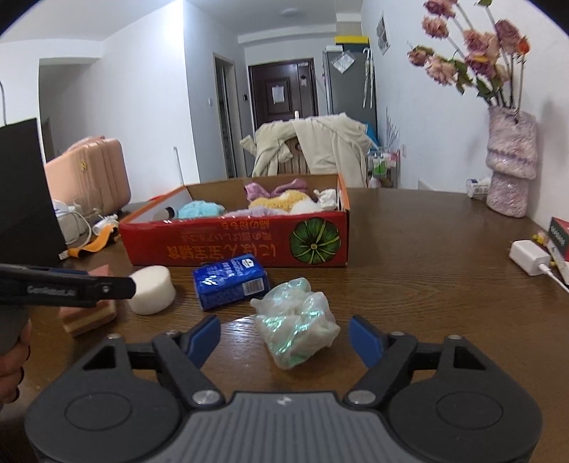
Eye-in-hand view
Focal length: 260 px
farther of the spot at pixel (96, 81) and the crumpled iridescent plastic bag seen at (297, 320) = The spot at pixel (96, 81)
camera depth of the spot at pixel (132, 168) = 275.0 cm
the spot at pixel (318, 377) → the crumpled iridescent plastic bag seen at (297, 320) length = 5.4 cm
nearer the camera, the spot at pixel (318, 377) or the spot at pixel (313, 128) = The spot at pixel (318, 377)
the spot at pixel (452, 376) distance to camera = 5.4 cm
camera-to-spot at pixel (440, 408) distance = 4.5 cm
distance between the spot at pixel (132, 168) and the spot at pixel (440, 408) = 351.8 cm
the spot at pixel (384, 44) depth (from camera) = 147.1 cm
